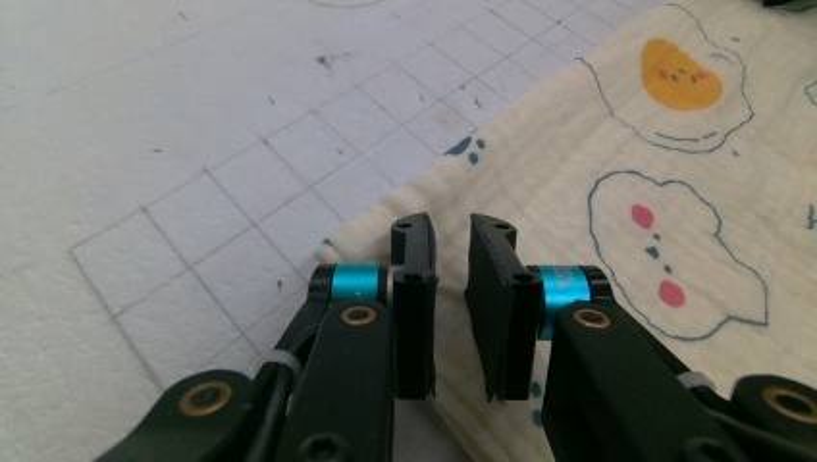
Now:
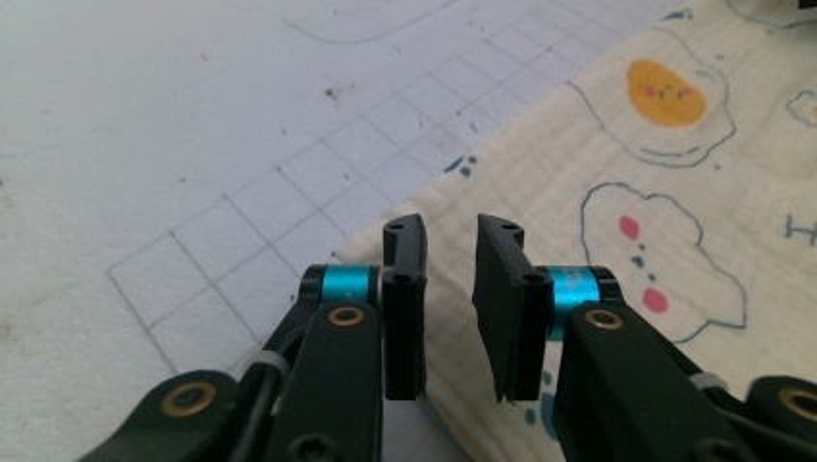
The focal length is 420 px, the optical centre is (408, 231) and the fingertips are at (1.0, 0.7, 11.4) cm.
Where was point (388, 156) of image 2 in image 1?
[386, 131]
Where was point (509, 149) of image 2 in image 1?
[517, 133]
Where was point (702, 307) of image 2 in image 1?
[721, 301]
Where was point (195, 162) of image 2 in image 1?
[172, 131]
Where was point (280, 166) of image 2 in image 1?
[267, 138]
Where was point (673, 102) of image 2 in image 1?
[687, 87]
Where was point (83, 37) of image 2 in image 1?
out of view
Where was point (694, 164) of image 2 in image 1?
[711, 150]
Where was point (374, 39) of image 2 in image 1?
[372, 4]
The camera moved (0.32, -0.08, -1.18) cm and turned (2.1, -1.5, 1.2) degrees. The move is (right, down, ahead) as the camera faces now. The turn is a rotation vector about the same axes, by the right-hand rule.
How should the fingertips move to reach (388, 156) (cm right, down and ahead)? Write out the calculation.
In image 1: (386, 131)
Lens distortion: small
With the camera's turn undone = (386, 131) rotated by (-2.1, 1.5, -1.2) degrees = (395, 148)
Parallax in y = 148 − 156 = -8 px, too small to triangulate
Depth ≈ 15.4 cm
Right of the camera = (x − centre x) × depth ÷ focal length = (388 − 408) × 15.4 ÷ 420 = -0.7 cm
Down from the camera = (y − centre y) × depth ÷ focal length = (156 − 231) × 15.4 ÷ 420 = -2.8 cm
From the fingertips = (right, down, depth) − fingertips = (-0.7, -2.8, 15.4) − (1.0, 0.7, 11.4) = (-1.7, -3.5, 4.0) cm
Is that point where the fingertips would close? no
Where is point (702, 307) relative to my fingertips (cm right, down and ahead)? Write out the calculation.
In image 1: (721, 301)
Lens distortion: small
With the camera's turn undone = (721, 301) rotated by (-2.1, 1.5, -1.2) degrees = (742, 312)
Parallax in x = 742 − 702 = 40 px
Pixels from centre = 742 − 408 = 334 px
Depth = (focal length × move right − pixels from centre × move ahead) ÷ parallax = (420 × 0.32 − 334 × (-1.18)) ÷ 40 = (134.4 − (-394.12)) ÷ 40 = 528.52 ÷ 40 = 13.2 cm
Right of the camera = (x − centre x) × depth ÷ focal length = (702 − 408) × 13.2 ÷ 420 = 9.2 cm
Down from the camera = (y − centre y) × depth ÷ focal length = (307 − 231) × 13.2 ÷ 420 = 2.4 cm
From the fingertips = (right, down, depth) − fingertips = (9.2, 2.4, 13.2) − (1.0, 0.7, 11.4) = (8.2, 1.7, 1.8) cm
Is that point where the fingertips would close? no
